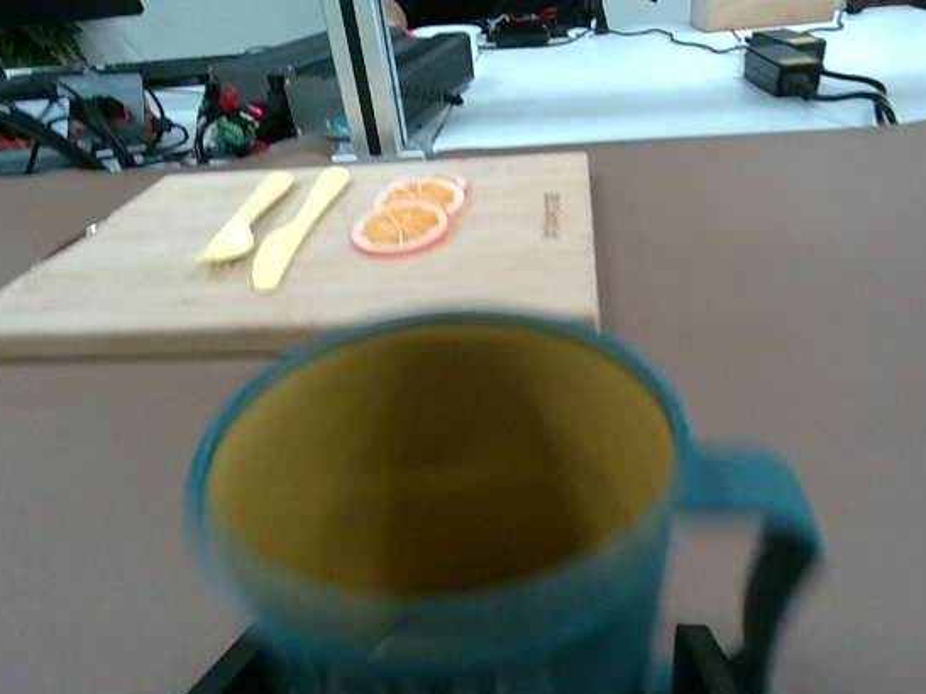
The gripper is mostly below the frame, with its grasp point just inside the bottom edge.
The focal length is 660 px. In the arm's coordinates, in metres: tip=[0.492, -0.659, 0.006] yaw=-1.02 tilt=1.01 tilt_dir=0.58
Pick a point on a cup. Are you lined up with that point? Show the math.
Cup: pixel (432, 503)
Where the gripper would land if it went straight down: (480, 661)
Gap right in the picture ≈ -0.007 m
Gap up in the picture ≈ 0.016 m
Picture right, in the arm's axes = (cos(yaw), sin(yaw)) = (cos(-1.02), sin(-1.02)) = (0.523, -0.852)
Picture up, in the arm's axes = (-sin(yaw), cos(yaw)) = (0.852, 0.523)
Move = gap right × picture right + gap up × picture up = -0.007 × (0.523, -0.852) + 0.016 × (0.852, 0.523) = (0.010, 0.014) m
New position = tip + move = (0.492, -0.659) + (0.010, 0.014) = (0.502, -0.645) m
Distance to move = √(0.010² + 0.014²) = 0.017 m
Lined up (within 0.02 m)? 0.017 < 0.02, so yes
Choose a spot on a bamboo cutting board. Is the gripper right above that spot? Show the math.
Bamboo cutting board: pixel (127, 291)
Where the gripper would land if it went straight down: (480, 661)
Gap right in the picture ≈ -0.198 m
Gap up in the picture ≈ 0.226 m
Picture right, in the arm's axes = (cos(yaw), sin(yaw)) = (cos(-1.02), sin(-1.02)) = (0.523, -0.852)
Picture up, in the arm's axes = (-sin(yaw), cos(yaw)) = (0.852, 0.523)
Move = gap right × picture right + gap up × picture up = -0.198 × (0.523, -0.852) + 0.226 × (0.852, 0.523) = (0.089, 0.287) m
New position = tip + move = (0.492, -0.659) + (0.089, 0.287) = (0.581, -0.372) m
Distance to move = √(0.089² + 0.287²) = 0.300 m
Lined up (within 0.02 m)? 0.300 ≥ 0.02, so no
